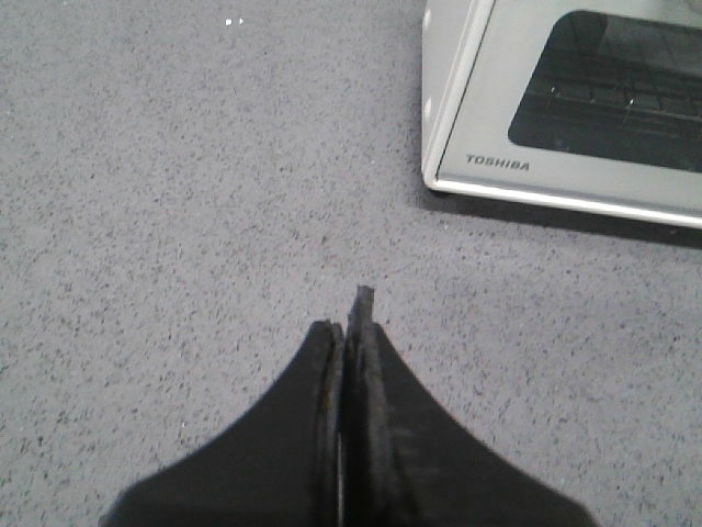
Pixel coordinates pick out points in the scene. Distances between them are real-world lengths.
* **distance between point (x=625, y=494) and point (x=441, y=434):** 25.2 centimetres
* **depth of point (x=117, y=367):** 28.3 centimetres
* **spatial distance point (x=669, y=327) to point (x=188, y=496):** 36.0 centimetres
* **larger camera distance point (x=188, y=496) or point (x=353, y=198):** point (x=353, y=198)
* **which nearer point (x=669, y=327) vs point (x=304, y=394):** point (x=304, y=394)
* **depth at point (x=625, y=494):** 27.1 centimetres
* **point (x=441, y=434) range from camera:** 7.6 centimetres
